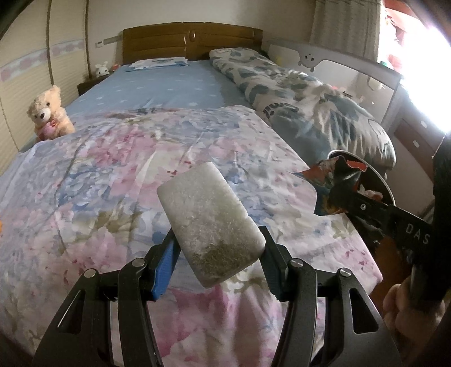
Hey, how wide's the white foam block? Measure in inches. Round it.
Answer: 2 in
Is the wooden headboard nearer to the camera than the patterned quilt at (309, 113), or the other way round?
Answer: the patterned quilt
